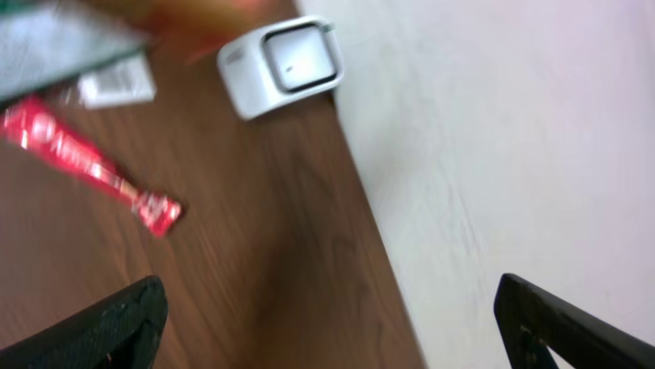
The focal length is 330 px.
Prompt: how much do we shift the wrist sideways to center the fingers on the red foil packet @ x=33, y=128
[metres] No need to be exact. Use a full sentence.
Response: The left/right displacement of the red foil packet @ x=33, y=128 relative to the tool tip is 0.24 m to the left.

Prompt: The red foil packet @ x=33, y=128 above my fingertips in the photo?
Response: Yes.

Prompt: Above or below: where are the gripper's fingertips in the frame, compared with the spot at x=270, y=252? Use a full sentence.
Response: The gripper's fingertips appear below the spot at x=270, y=252 in the frame.

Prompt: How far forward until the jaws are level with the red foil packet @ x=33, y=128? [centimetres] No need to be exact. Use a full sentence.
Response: The forward distance from the fingertips along the gripper's pointing direction to the red foil packet @ x=33, y=128 is 19 cm.

